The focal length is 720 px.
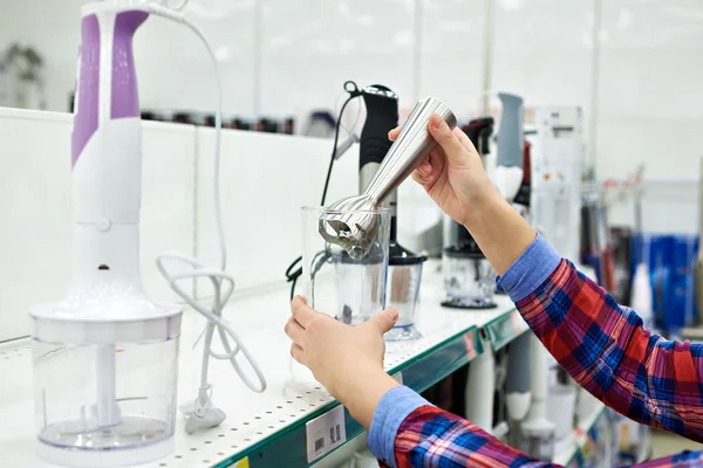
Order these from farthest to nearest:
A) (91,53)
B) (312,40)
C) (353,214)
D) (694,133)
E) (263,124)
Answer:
(312,40), (694,133), (263,124), (353,214), (91,53)

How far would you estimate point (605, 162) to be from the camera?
349 cm

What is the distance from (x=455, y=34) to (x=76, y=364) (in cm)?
338

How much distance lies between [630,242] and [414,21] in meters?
1.56

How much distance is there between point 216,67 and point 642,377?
627 mm

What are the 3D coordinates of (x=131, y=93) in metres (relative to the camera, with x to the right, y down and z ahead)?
(-0.18, -0.12, 0.60)

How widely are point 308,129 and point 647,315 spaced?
1670mm

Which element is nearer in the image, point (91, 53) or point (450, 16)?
point (91, 53)

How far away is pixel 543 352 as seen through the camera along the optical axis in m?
1.77

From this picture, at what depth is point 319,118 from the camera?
331 cm

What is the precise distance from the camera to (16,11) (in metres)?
3.83

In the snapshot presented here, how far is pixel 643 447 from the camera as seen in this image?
280 centimetres

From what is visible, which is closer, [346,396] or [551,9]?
[346,396]

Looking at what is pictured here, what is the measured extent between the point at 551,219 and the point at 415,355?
1165 mm

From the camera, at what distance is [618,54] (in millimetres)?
3416

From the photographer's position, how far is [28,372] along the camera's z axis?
0.85 meters

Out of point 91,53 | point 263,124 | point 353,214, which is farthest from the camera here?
point 263,124

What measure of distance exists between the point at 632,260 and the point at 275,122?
181 centimetres

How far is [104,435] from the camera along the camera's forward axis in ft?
1.94

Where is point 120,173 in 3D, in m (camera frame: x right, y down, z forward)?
(-0.19, -0.05, 0.59)

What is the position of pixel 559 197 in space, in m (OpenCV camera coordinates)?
(0.59, -0.10, 2.03)

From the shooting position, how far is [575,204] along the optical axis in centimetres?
210
